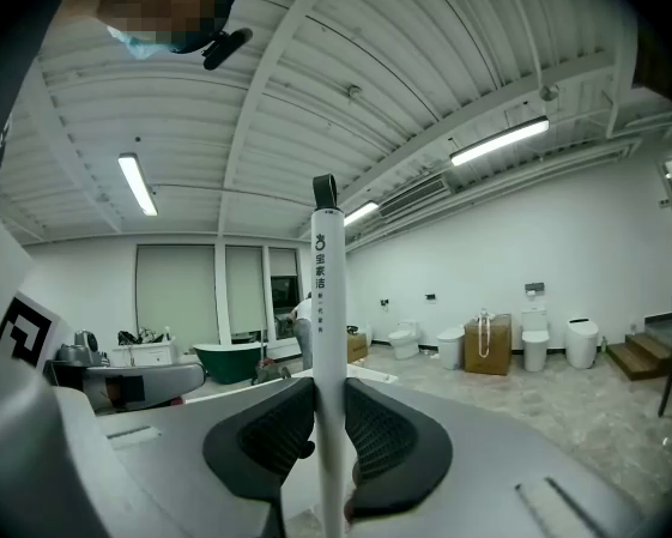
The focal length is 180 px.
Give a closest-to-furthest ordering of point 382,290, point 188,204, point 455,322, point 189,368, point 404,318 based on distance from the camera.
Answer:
point 189,368, point 188,204, point 455,322, point 404,318, point 382,290

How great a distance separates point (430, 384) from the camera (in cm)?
167.7

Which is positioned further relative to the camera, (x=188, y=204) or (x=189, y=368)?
(x=188, y=204)

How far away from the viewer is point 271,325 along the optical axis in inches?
128.55

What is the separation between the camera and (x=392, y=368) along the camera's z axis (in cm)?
232.4

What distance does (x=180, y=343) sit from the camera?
227.5 cm

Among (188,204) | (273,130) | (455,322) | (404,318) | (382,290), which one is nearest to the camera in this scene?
(273,130)

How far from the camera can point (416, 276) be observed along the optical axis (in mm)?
3178

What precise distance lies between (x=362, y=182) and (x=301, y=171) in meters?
0.779

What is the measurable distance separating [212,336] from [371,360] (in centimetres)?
282.1

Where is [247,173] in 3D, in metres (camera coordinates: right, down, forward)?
(-1.029, -1.146, 1.890)

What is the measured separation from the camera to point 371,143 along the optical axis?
5.649 ft

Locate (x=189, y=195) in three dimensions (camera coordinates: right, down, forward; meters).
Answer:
(-1.927, -1.018, 1.945)

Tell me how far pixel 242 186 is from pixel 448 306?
353.3cm

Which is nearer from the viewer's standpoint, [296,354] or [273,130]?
[273,130]

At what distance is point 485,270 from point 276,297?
373.5 cm

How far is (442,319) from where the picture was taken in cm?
272.3

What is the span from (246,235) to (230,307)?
4.428 feet

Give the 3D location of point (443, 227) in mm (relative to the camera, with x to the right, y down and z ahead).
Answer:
(1806, -731, 2777)

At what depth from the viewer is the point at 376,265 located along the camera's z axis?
393.1cm

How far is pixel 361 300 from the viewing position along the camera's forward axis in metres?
4.277

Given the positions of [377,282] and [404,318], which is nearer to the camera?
[404,318]

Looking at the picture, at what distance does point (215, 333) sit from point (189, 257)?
1438mm
